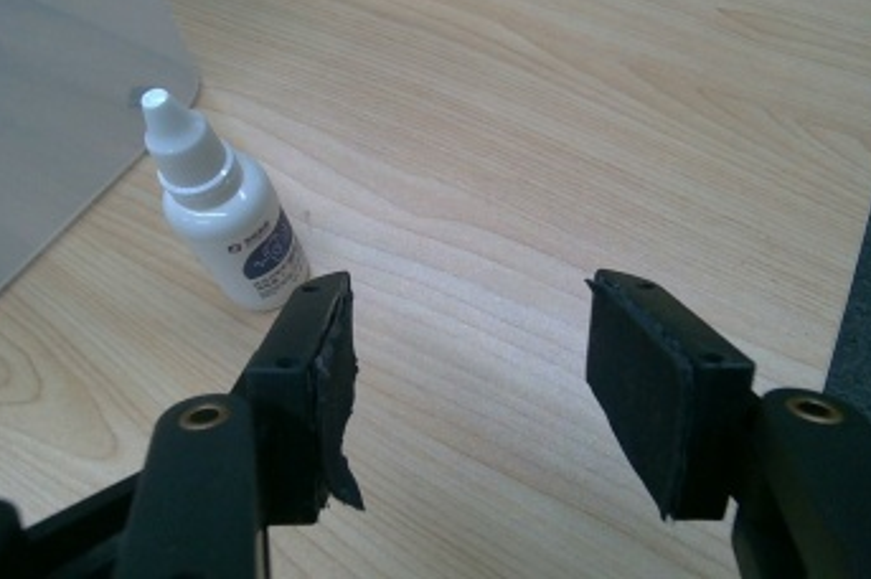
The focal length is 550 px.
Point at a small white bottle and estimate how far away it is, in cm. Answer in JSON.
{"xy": [222, 204], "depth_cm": 14.7}
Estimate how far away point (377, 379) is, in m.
0.178
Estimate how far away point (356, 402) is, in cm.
17.4
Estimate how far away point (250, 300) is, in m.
0.183
